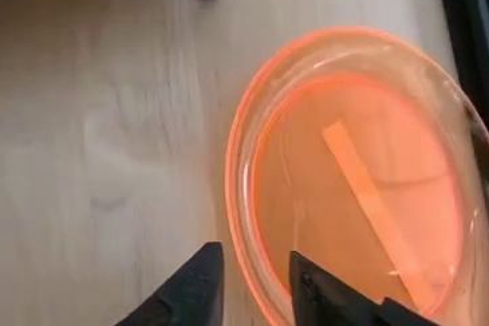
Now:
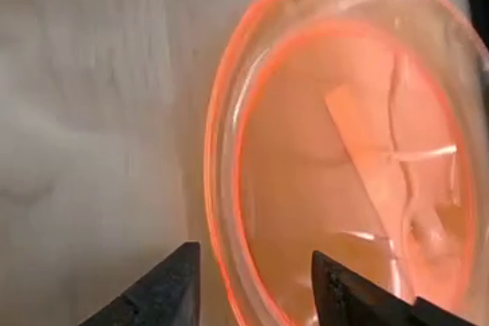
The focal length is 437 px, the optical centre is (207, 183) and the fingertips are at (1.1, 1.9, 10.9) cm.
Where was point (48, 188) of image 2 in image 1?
[123, 200]
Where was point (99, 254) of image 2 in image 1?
[154, 248]
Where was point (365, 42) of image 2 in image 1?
[356, 89]
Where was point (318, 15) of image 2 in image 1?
[312, 72]
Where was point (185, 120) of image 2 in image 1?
[213, 152]
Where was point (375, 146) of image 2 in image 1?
[361, 169]
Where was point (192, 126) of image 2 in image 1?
[218, 157]
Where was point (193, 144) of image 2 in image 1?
[219, 170]
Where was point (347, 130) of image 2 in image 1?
[337, 157]
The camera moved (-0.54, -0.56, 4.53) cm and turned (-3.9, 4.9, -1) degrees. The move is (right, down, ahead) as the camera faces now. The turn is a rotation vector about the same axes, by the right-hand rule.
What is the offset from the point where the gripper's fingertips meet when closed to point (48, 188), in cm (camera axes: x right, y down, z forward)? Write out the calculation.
Same point in image 1: (123, 200)
Lens distortion: small
Without the rotation = (123, 200) rotated by (3.9, -4.9, 1) degrees = (83, 168)
Disparity in x = 83 - 48 = 35 px
Pixels from centre = 83 - 207 = -124 px
Depth = (focal length · move right - pixels from centre · move ahead) / disparity = (437 · (-0.54) - (-124) · 4.53) / 35 = (-235.98 - (-561.72)) / 35 = 325.74 / 35 = 9.3 cm
Right of the camera = (x - centre x) · depth / focal length = (48 - 207) · 9.3 / 437 = -3.4 cm
Down from the camera = (y - centre y) · depth / focal length = (188 - 183) · 9.3 / 437 = 0.1 cm
From the fingertips = (right, down, depth) - fingertips = (-3.4, 0.1, 9.3) - (1.1, 1.9, 10.9) = (-4.5, -1.8, -1.6) cm
Would the fingertips close on that exact spot? no
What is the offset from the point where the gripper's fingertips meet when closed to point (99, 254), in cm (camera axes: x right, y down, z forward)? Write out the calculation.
Same point in image 1: (154, 248)
Lens distortion: small
Without the rotation = (154, 248) rotated by (3.9, -4.9, 1) degrees = (115, 217)
Disparity in y = 217 - 254 = -37 px
Pixels from centre = 217 - 183 = 34 px
Depth = (focal length · move down - pixels from centre · move ahead) / disparity = (437 · (-0.56) - 34 · 4.53) / (-37) = (-244.72 - 154.02) / (-37) = -398.74 / (-37) = 10.8 cm
Right of the camera = (x - centre x) · depth / focal length = (99 - 207) · 10.8 / 437 = -2.7 cm
Down from the camera = (y - centre y) · depth / focal length = (254 - 183) · 10.8 / 437 = 1.8 cm
From the fingertips = (right, down, depth) - fingertips = (-2.7, 1.8, 10.8) - (1.1, 1.9, 10.9) = (-3.8, -0.1, -0.1) cm
Would the fingertips close on that exact spot? maybe
